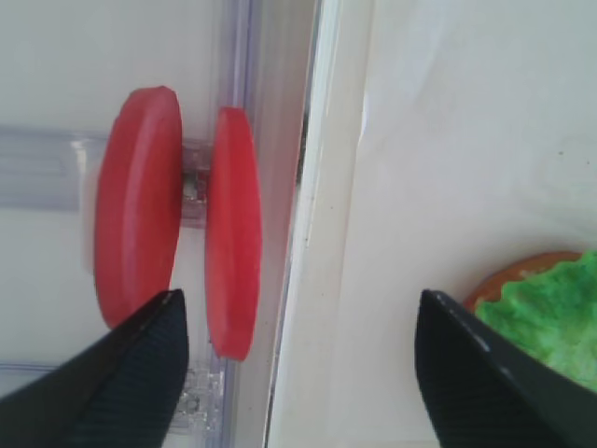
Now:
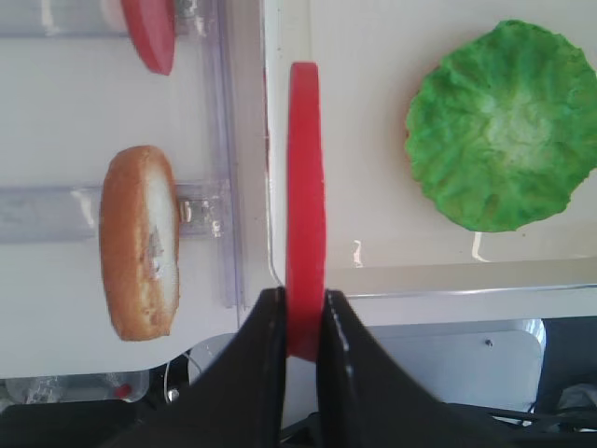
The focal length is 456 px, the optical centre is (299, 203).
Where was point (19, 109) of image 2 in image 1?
out of view
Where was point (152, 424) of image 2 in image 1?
on the gripper
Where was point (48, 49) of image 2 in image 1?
[15, 221]
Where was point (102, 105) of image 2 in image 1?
[77, 284]
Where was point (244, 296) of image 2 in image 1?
out of view
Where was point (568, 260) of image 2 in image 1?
out of view
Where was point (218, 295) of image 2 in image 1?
out of view
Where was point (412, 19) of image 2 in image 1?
[470, 220]
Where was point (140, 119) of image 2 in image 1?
hidden
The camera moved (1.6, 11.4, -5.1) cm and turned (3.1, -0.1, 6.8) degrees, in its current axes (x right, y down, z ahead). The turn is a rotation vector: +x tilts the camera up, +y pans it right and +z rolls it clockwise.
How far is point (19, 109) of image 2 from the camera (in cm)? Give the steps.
Match in image 1: out of view, so can't triangulate
Depth ≈ 25.2 cm
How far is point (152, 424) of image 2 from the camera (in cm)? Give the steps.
Match in image 1: it moves with the camera, so can't triangulate
Depth ≈ 6.3 cm
